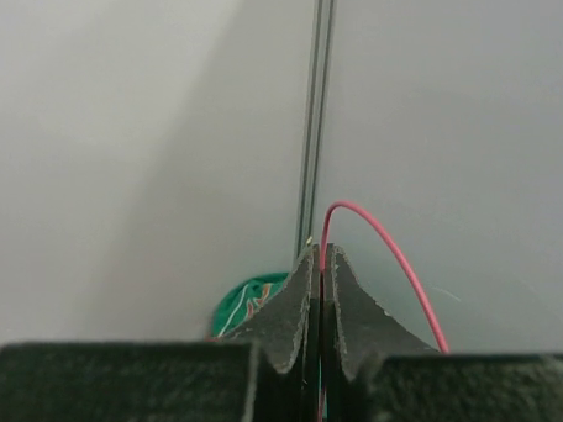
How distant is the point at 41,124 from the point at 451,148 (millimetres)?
Approx. 604mm.

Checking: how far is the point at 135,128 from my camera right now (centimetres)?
Approx. 72.7cm.

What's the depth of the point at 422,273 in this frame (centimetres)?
Approx. 90.6cm.

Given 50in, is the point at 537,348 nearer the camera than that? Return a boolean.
True

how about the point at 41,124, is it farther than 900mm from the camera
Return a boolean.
False

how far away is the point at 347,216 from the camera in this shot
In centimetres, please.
Approx. 100.9cm.

